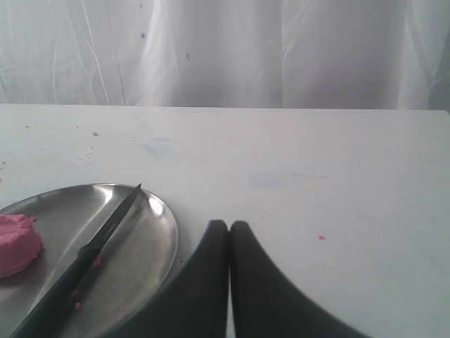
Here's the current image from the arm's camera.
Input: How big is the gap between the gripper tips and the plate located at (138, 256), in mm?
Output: About 267 mm.
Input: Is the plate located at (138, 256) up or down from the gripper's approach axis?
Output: To aim directly at the plate located at (138, 256), the end effector must shift, in its own frame, down.
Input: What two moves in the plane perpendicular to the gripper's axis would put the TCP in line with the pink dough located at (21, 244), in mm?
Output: Move 207 mm to the left and 139 mm down.
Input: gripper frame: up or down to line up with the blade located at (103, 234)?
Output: For pointing at the blade located at (103, 234), the required vertical shift in the tool frame is down.
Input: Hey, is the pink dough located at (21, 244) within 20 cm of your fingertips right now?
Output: No.
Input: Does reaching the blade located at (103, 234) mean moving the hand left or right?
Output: I'd say left.
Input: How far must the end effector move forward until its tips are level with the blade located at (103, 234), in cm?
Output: Looks like 23.7 cm.
